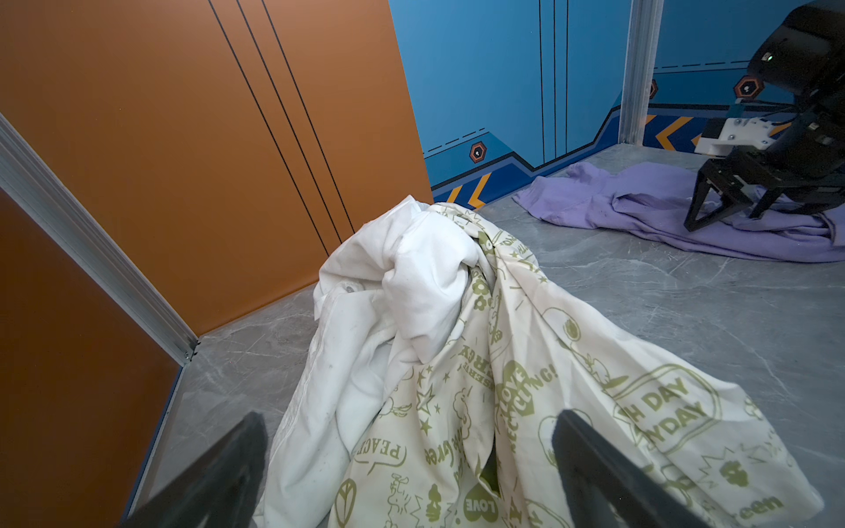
(1) Is the white garment at (383, 328) beyond where the jaws end up after a 90 mm advance along their pointing direction? True or false?
Solution: true
(2) Tell me which way, left or right, the TCP should go for the white garment at (383, 328).
Solution: left
